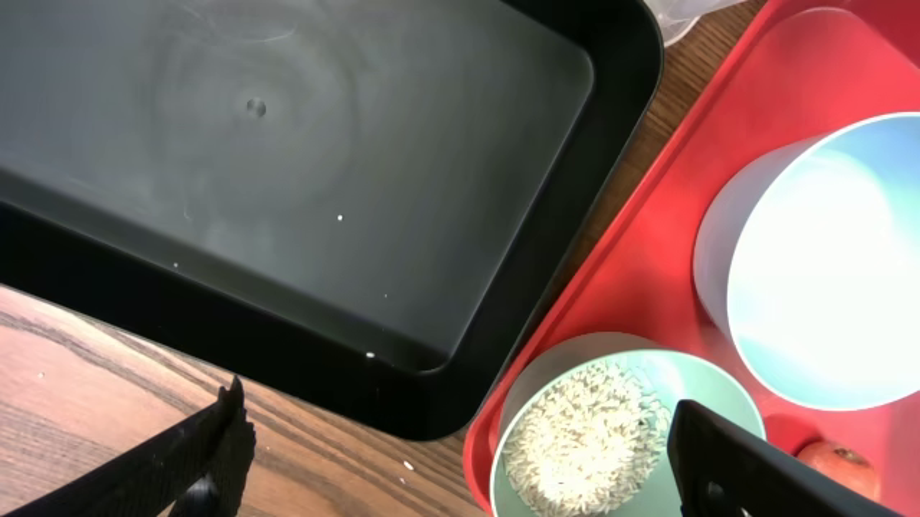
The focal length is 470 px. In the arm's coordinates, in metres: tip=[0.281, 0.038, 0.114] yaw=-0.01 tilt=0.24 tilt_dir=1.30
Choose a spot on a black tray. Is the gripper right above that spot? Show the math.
Black tray: pixel (305, 171)
Where the gripper would land: (442, 271)
Error right in the image ≈ -0.060 m
Error up in the image ≈ 0.045 m
Image right, in the arm's axes = (cos(yaw), sin(yaw)) = (cos(-0.01), sin(-0.01)) = (1.000, -0.010)
Image up, in the arm's axes = (-sin(yaw), cos(yaw)) = (0.010, 1.000)
Move = error right × image right + error up × image up = -0.060 × (1.000, -0.010) + 0.045 × (0.010, 1.000) = (-0.060, 0.046) m
Goal = tip + move = (0.281, 0.038) + (-0.060, 0.046) = (0.221, 0.084) m
Distance to move = √((-0.060)² + 0.046²) = 0.076 m
Lined up (within 0.02 m)? 0.076 ≥ 0.02, so no
